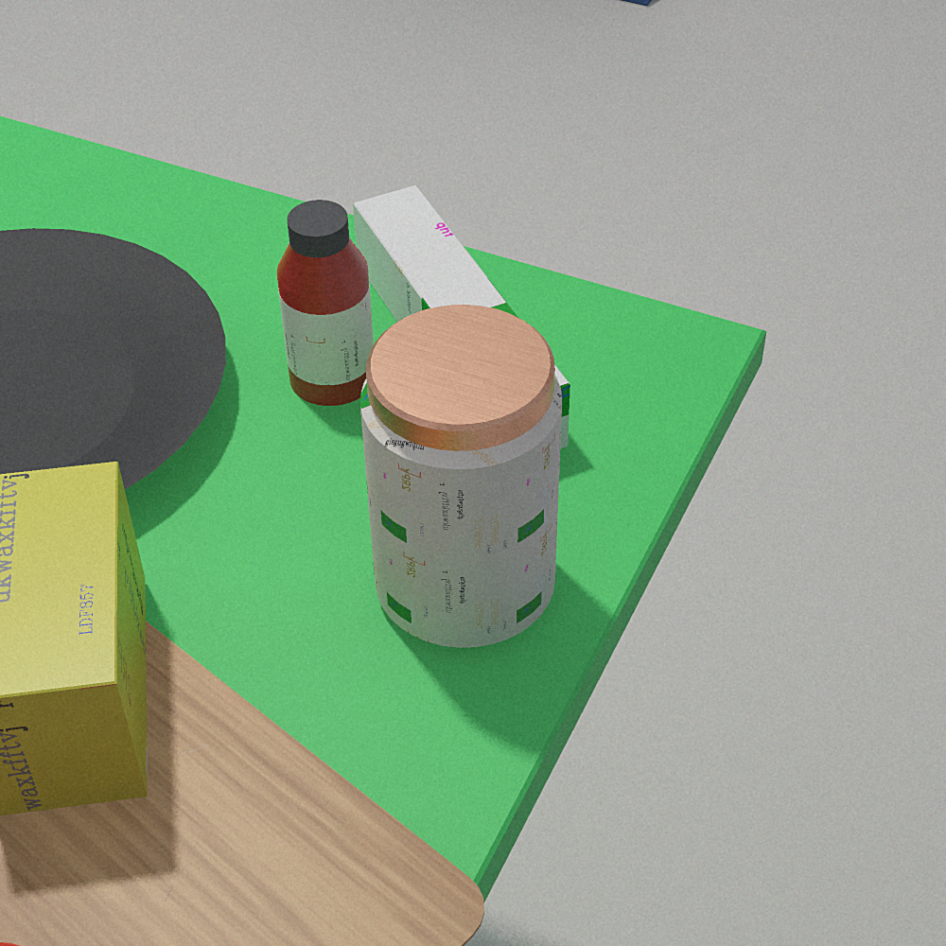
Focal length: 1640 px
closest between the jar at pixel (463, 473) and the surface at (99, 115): jar at pixel (463, 473)
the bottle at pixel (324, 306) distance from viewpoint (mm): 817
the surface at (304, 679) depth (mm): 739
